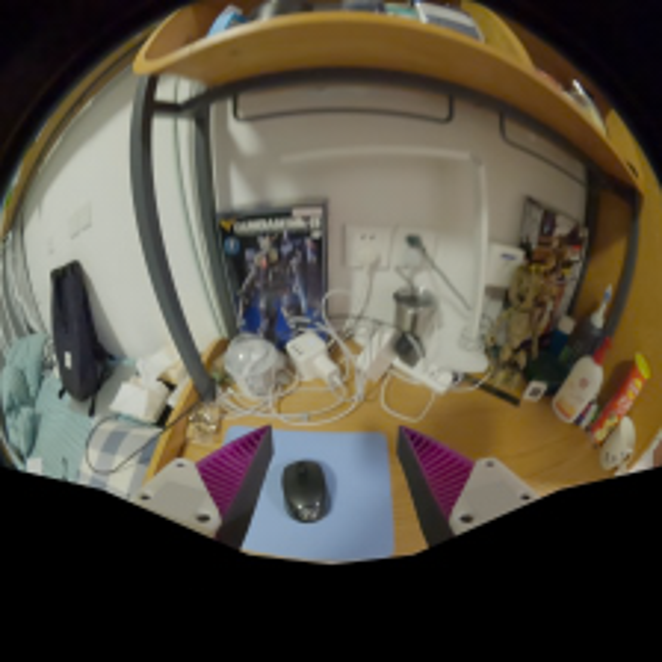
distance camera the spot at pixel [338, 524]
In centimeters, please. A rough figure will do. 27 centimetres
Find the distance between the spot at pixel [291, 323] and the camera. In centimeters, please. A rough figure will do. 50 centimetres
the spot at pixel [211, 155] further than 10 centimetres from cam yes
Estimate how far the spot at pixel [291, 323] lies from the spot at pixel [551, 323] in the physical scene. In centimeters, please. A rough figure will do. 63 centimetres
From the camera, how far is the spot at pixel [311, 285] in centimeters? A rough figure will do. 45 centimetres
For the spot at pixel [551, 323] and the spot at pixel [161, 465], whose distance to the camera is larger? the spot at pixel [551, 323]
the camera and the spot at pixel [164, 220] less than 80 centimetres apart? yes
